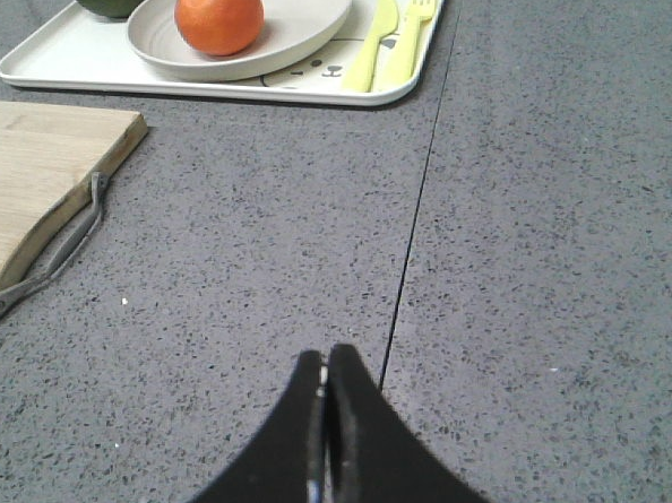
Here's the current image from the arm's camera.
- Please give distance of the surface at (37, 149) from the surface at (584, 306). Tell me briefly.
- About 0.362 m.
- How far away does the surface at (224, 274) sit from the point where this was shot? Answer in a sentence.
- The camera is 0.314 m from the surface at (224, 274).
- In the actual world, the surface at (37, 210) is how far from the surface at (505, 88)? Answer in a sentence.
- It comes to 0.325 m.
- Is the surface at (401, 76) less than 0.2 m away from where the picture was taken?
- No.
- How far does the surface at (401, 76) sit from the surface at (224, 274)? Tell me briefly.
- Just about 0.205 m.
- which one closer to camera, the surface at (37, 210) or the surface at (505, 88)? Tell me briefly.
- the surface at (37, 210)
